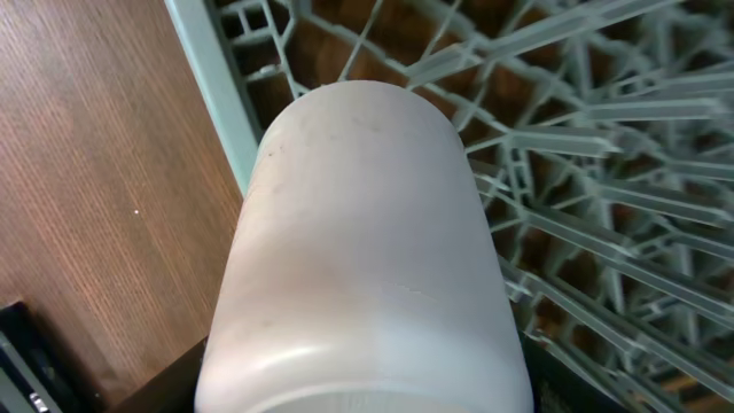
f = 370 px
<question>What's the distance to pixel 189,383 from the camera position? I need it in inches. Reply in plain English.</question>
<answer>Looks like 3.2in.</answer>
<question>Measure how far pixel 492,336 and pixel 709,308 are from each other. I need it in inches. Reply in plain English.</question>
<answer>They're about 12.6in apart.</answer>
<question>Is pixel 560,308 nearer than 7in to the camera or not? Return a boolean.</question>
<answer>False</answer>
<question>Which would the camera see as farther away: pixel 492,336 or pixel 170,186? Reply in plain English.</question>
<answer>Pixel 170,186 is more distant.</answer>
<question>Depth-wise, pixel 381,132 or pixel 580,197: which comes first? Reply in plain English.</question>
<answer>I'd say pixel 381,132.</answer>
<question>What's the camera's distance to pixel 709,308? I need it in inches. Reply in plain English.</question>
<answer>That's 11.1in.</answer>
